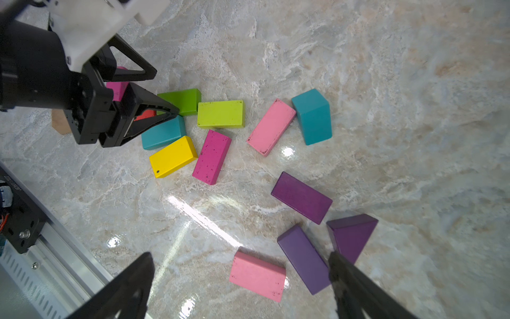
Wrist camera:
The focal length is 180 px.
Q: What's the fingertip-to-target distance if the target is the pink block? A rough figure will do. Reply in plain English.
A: Estimated at 13cm.
